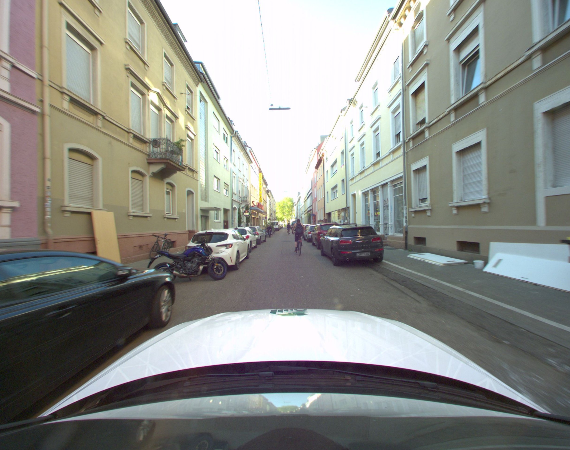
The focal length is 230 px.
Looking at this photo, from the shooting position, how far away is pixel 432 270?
642 centimetres

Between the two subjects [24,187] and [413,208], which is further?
[413,208]

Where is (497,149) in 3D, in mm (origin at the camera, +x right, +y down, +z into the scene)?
(5719, -2018, 6092)

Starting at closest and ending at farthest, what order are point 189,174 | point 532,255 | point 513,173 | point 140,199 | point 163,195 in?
point 532,255
point 513,173
point 140,199
point 163,195
point 189,174

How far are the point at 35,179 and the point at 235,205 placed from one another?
72.5ft

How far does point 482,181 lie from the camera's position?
6.55 meters

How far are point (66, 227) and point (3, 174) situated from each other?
71.6 inches

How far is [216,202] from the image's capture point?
20.3 metres

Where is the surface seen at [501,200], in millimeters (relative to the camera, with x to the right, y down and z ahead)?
(5767, -648, 6040)

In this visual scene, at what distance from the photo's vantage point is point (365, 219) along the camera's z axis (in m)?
17.2

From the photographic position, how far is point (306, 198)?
2365 inches

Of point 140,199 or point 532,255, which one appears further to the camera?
point 140,199

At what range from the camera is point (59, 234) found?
6173mm

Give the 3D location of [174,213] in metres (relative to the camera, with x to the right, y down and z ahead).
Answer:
(-6.19, -0.65, 12.66)

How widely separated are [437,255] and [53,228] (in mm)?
11917

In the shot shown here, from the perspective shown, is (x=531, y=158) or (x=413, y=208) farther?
(x=413, y=208)

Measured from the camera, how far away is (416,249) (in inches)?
389

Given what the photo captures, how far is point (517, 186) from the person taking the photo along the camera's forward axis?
18.4 feet

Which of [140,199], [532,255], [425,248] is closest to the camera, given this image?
[532,255]

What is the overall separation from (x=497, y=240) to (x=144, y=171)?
41.7 ft

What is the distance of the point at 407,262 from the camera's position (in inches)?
307

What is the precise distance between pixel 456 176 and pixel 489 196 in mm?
1467

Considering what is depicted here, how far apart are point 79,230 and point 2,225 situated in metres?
1.82
